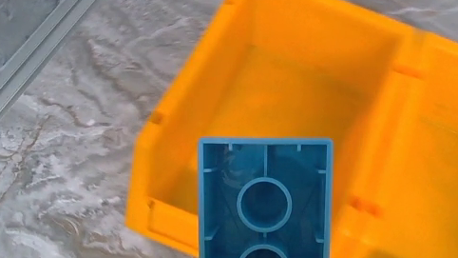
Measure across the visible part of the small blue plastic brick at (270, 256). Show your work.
True size ≈ 2.8 cm
Opposite edges: (200, 256), (328, 256)
Size in pixels = 328 - 200 = 128 px
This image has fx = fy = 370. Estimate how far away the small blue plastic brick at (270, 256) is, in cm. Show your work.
Distance = focal length · true size / size in pixels = 370 · 2.8 / 128 = 8.1 cm
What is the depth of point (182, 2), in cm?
32.5
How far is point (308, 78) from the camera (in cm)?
30.0
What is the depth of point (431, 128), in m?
0.292
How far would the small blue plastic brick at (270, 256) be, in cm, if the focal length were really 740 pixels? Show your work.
Distance = focal length · true size / size in pixels = 740 · 2.8 / 128 = 16.2 cm
